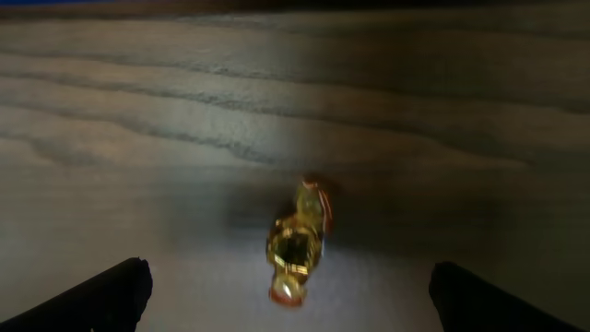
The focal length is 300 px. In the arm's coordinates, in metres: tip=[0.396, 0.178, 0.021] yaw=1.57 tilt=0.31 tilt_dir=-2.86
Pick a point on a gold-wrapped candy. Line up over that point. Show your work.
Gold-wrapped candy: pixel (297, 242)
Going straight down, the gripper lands at: (299, 233)
Gap right in the image ≈ -0.001 m
Gap up in the image ≈ -0.003 m
Image right, in the arm's axes = (cos(yaw), sin(yaw)) = (cos(1.57), sin(1.57)) = (0.001, 1.000)
Image up, in the arm's axes = (-sin(yaw), cos(yaw)) = (-1.000, 0.001)
Move = gap right · image right + gap up · image up = -0.001 · (0.001, 1.000) + (-0.003) · (-1.000, 0.001) = (0.003, -0.001) m
New position = tip + move = (0.396, 0.178) + (0.003, -0.001) = (0.399, 0.177) m
Distance to move = √(0.003² + (-0.001)²) = 0.003 m
Lined up to begin with (within 0.02 m)? 0.003 < 0.02, so yes
